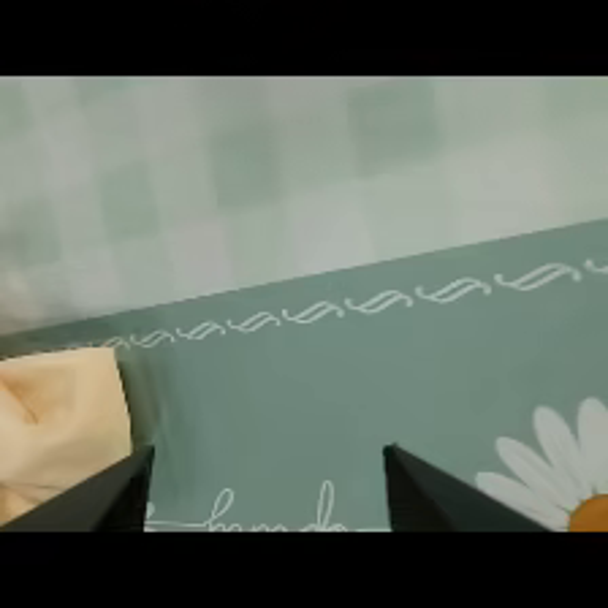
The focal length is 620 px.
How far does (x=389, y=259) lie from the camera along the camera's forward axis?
289 mm

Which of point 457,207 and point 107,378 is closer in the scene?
point 457,207

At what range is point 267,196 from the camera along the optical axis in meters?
0.315

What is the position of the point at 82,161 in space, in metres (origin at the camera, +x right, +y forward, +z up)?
(-0.107, 0.368, 0.105)

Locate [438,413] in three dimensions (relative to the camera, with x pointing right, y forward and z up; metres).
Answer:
(0.081, 0.289, -0.035)

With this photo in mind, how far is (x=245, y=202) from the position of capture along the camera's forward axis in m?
0.321

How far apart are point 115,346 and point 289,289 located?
12.8 cm

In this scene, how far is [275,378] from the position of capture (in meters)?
0.332

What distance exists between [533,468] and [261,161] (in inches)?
7.56

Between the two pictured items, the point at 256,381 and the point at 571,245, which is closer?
the point at 571,245

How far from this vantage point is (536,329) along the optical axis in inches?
10.33

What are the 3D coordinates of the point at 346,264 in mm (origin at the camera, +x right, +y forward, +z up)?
(40, 300, 36)

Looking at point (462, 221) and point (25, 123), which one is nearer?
point (462, 221)

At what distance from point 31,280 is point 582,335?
323 mm

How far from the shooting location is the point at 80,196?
1.226 feet

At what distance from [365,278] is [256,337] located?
7.0cm

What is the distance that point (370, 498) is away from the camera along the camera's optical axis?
1.037ft

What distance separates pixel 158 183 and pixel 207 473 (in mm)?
170

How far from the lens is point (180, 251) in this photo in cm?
34.7

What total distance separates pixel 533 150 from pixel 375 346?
108 mm

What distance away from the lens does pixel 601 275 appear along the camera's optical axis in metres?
0.248
